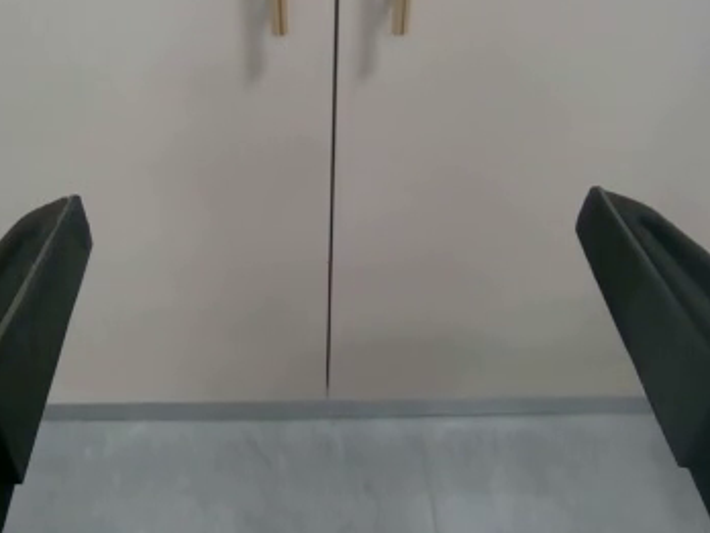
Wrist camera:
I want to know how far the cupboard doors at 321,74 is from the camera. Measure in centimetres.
About 48.5 cm.

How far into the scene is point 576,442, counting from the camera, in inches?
About 34.8 in.

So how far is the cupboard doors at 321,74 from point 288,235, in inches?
About 6.3 in.

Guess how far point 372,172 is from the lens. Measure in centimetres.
About 55.2 cm.

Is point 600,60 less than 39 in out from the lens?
Yes.

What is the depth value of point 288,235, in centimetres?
About 59.4 cm.

